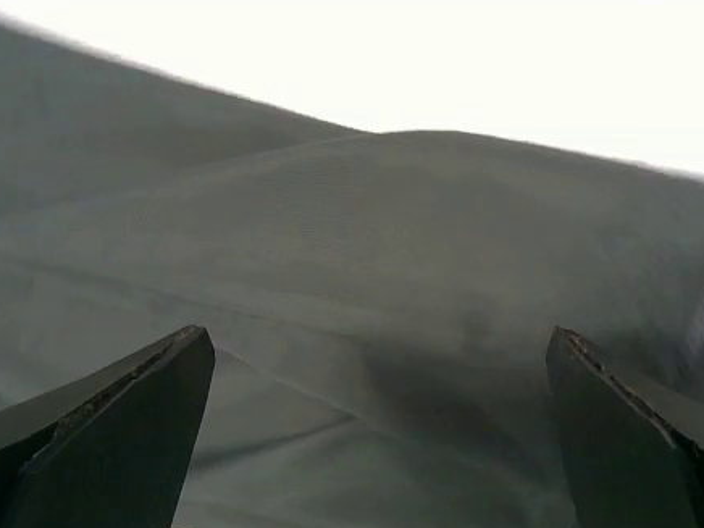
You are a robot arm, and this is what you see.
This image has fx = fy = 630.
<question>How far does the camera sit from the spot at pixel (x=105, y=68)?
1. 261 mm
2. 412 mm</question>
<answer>1.</answer>
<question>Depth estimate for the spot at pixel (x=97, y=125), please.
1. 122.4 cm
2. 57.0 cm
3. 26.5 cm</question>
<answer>3.</answer>
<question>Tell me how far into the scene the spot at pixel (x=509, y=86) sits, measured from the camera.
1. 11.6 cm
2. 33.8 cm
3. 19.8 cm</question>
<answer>3.</answer>
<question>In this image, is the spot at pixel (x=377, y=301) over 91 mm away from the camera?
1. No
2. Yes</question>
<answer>2.</answer>
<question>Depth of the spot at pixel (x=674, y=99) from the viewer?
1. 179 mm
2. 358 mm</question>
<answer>1.</answer>
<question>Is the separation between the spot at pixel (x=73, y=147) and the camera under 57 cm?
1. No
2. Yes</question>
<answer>2.</answer>
